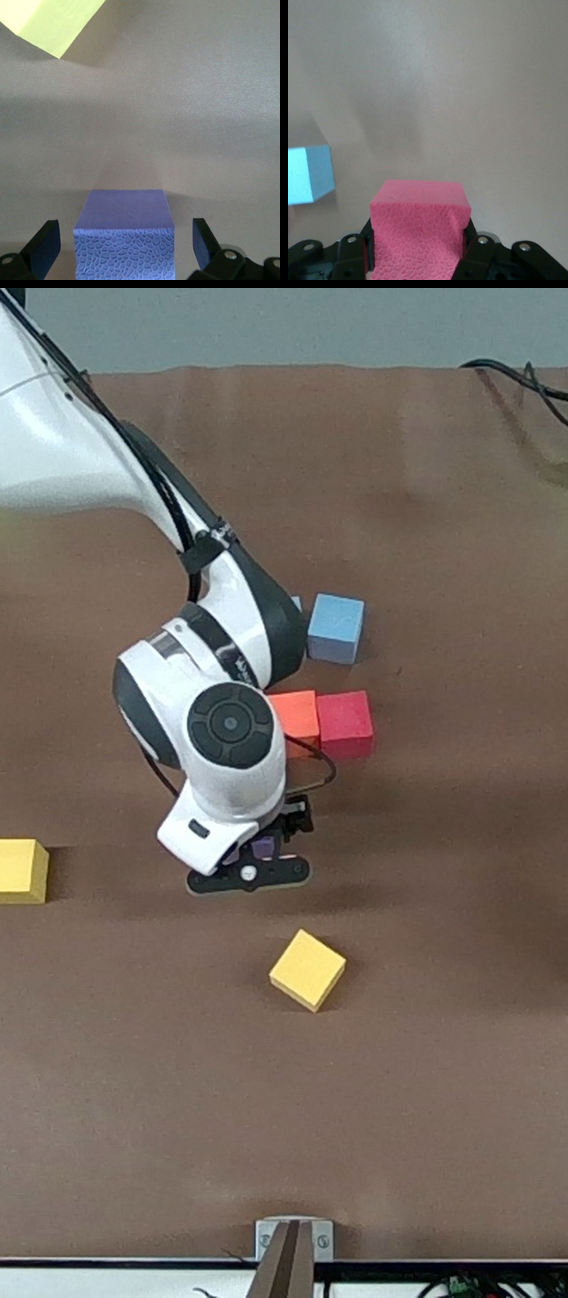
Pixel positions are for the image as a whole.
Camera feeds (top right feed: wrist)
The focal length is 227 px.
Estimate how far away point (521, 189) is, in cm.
31.6
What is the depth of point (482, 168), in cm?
31.2
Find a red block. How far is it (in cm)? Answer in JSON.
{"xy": [419, 228], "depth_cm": 12.7}
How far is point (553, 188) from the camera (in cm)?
31.8
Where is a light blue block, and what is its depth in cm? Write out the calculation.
Pixel: (291, 175)
Edge pixels: (290, 148), (296, 204)
Apparent size = √((296 - 290)² + (204 - 148)²) = 56 px
True size ≈ 6.1 cm
Depth = focal length · true size / apparent size = 227 · 6.1 / 56 = 24.7 cm
